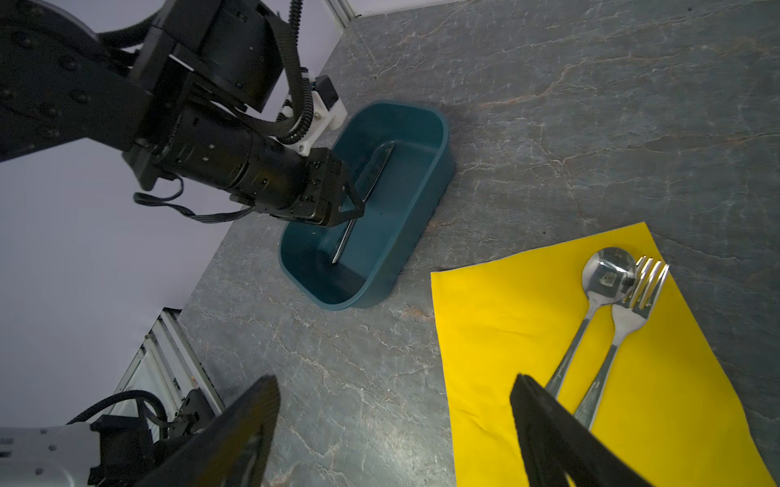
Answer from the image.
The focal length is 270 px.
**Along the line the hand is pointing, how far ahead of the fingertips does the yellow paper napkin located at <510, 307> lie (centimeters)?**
14.3 centimeters more.

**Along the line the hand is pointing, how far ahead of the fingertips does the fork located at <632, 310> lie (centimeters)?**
10.7 centimeters more.

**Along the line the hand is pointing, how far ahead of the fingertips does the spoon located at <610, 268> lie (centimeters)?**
12.5 centimeters more.

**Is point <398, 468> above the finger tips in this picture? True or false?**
False.

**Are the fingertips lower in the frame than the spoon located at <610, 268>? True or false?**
True.

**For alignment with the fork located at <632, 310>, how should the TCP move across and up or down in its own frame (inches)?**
To line the gripper up with the fork located at <632, 310> in its own frame, it should move 7.6 inches right and 2.5 inches down.

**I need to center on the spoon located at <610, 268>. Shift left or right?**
Right, judging by the image.

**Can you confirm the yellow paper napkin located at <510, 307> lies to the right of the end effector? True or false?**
true

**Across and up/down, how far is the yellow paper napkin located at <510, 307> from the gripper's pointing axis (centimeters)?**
It's 11.5 centimeters right and 9.0 centimeters down.

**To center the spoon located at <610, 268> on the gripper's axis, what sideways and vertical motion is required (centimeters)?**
Move the gripper 18.0 centimeters right and 3.7 centimeters down.

